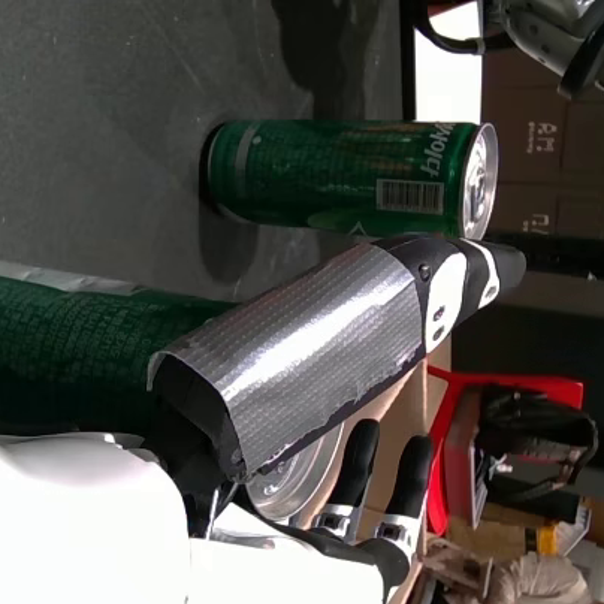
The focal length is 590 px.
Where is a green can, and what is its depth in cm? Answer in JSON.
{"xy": [349, 178], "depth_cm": 24.5}
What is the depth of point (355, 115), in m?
0.402
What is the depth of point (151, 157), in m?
0.250
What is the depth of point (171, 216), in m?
0.268
